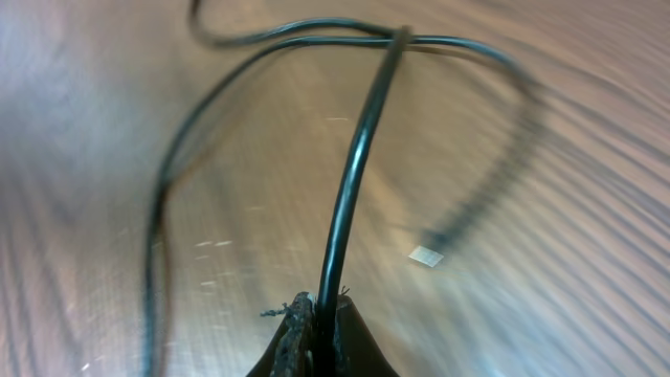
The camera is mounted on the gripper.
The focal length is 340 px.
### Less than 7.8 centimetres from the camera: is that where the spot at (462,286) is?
no

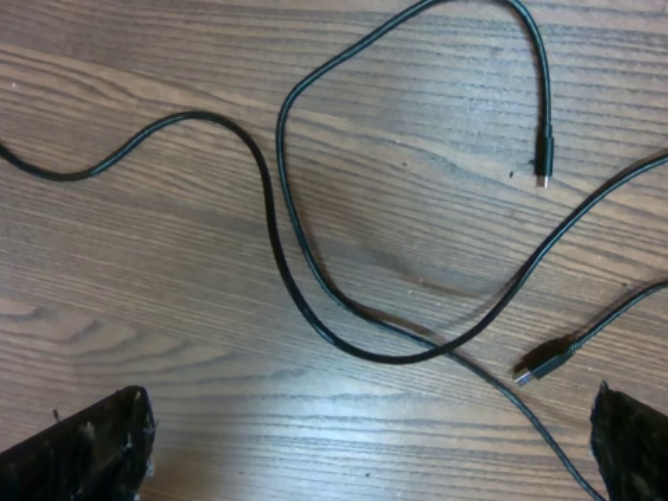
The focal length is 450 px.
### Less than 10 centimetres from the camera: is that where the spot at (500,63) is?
no

